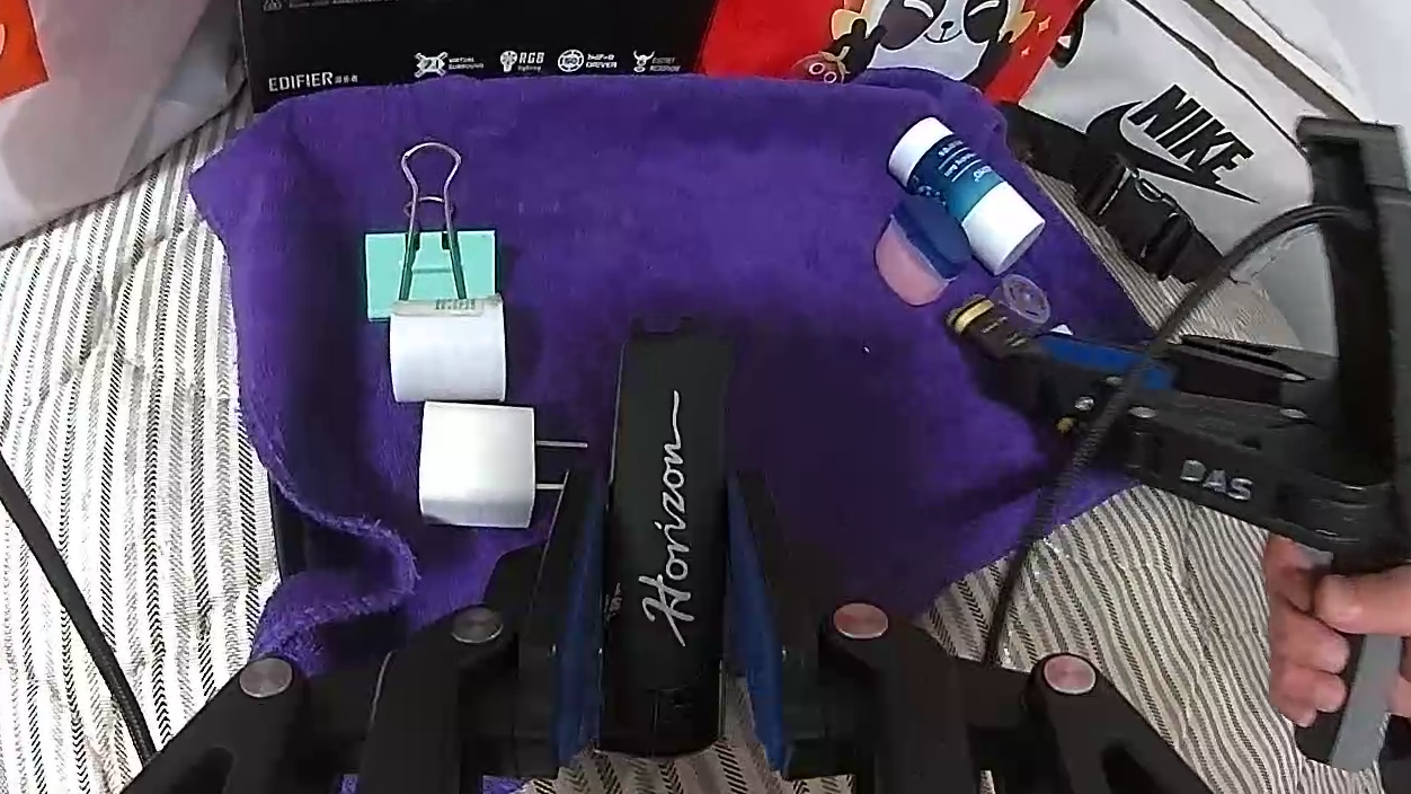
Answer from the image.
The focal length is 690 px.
Where should a text box go to avoid covering the white Nike bag at pixel [1205, 96], left or right? Answer: left
Once the picture is given a quarter turn to the right, is the green binder clip at pixel [433, 265] positioned lower or higher than the black tube marked Horizon at pixel [666, 526]? Answer: higher
After a 90-degree counterclockwise rotation of the image, is the black tube marked Horizon at pixel [666, 526] positioned below or above the green binder clip at pixel [433, 265]? Answer: above
If the white roll at pixel [446, 355] slid sideways at a constant speed, which way, left or right, would get it out of the photo sooner? Answer: left
